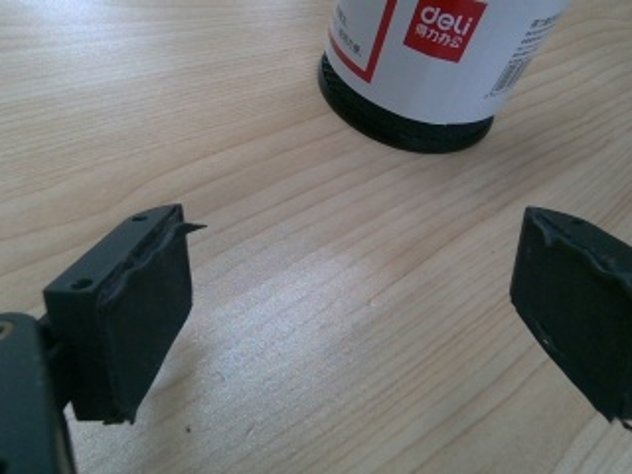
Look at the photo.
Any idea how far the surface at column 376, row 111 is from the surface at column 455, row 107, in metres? 0.03
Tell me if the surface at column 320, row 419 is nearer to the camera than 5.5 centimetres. Nope
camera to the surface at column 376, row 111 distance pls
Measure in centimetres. 17
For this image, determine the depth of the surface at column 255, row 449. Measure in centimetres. 11
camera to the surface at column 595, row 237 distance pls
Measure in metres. 0.08
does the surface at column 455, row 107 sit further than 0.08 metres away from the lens Yep
